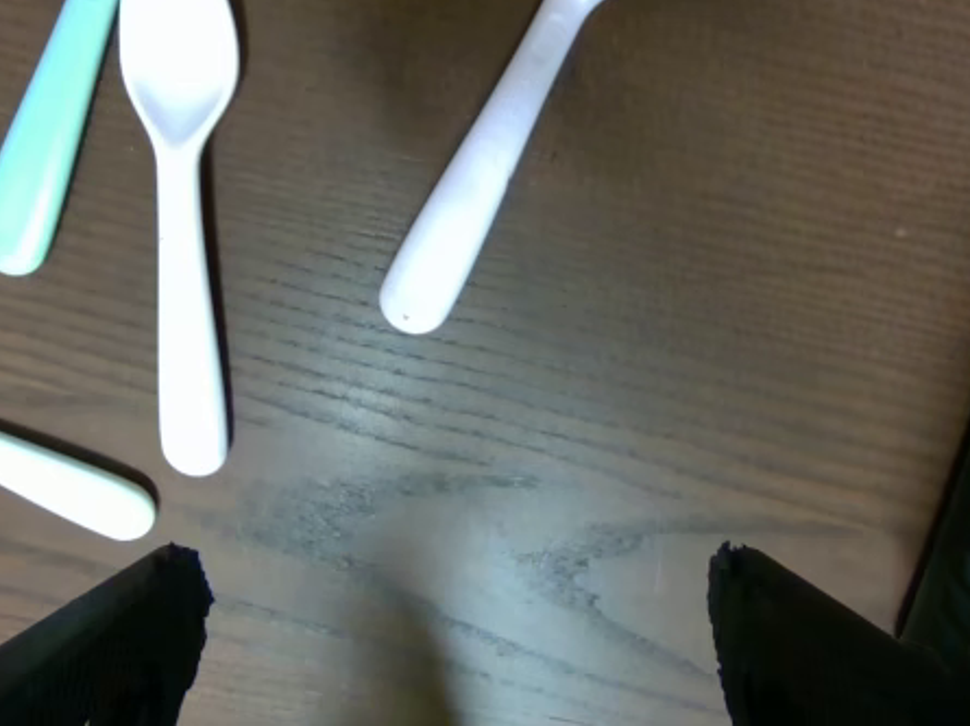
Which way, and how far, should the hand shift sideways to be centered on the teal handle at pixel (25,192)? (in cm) 12.4 left
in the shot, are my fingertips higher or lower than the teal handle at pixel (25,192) lower
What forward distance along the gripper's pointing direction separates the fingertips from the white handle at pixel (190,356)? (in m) 0.124
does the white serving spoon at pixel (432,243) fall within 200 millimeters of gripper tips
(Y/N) Y
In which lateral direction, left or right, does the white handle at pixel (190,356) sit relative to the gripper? left
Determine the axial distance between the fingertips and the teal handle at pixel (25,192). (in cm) 13.2
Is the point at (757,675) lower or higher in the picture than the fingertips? lower
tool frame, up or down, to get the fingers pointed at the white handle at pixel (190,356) down
